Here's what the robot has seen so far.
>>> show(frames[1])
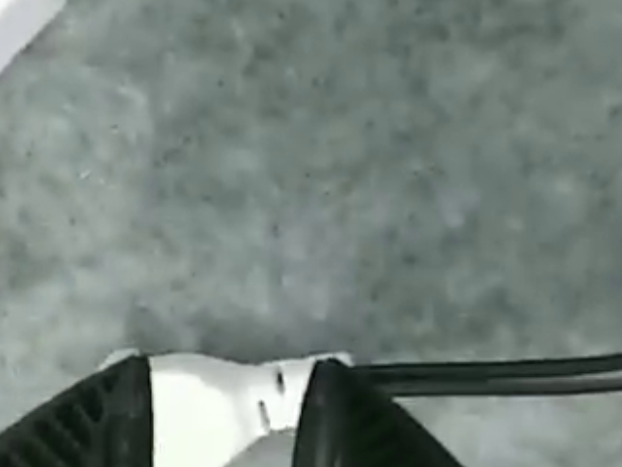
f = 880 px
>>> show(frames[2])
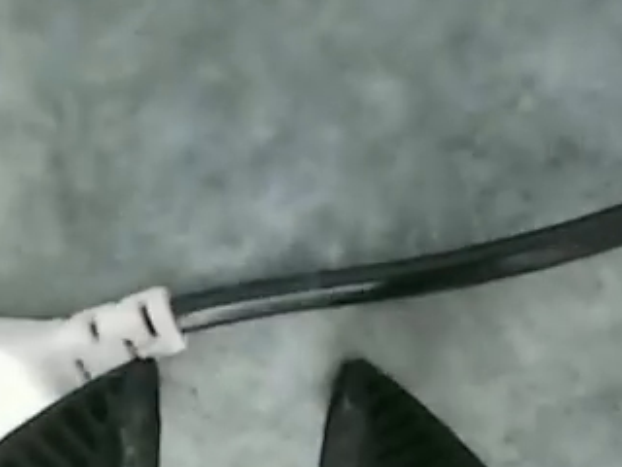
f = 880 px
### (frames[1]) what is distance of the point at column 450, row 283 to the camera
14.7 centimetres from the camera.

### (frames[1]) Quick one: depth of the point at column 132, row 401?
That's 11.7 centimetres.

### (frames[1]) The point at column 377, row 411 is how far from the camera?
Estimated at 11.7 centimetres.

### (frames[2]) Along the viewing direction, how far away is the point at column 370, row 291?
I'd estimate 12.3 centimetres.

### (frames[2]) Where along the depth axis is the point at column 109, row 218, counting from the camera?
The depth is 12.3 centimetres.

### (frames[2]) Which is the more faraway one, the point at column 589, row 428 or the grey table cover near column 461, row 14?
It's the point at column 589, row 428.

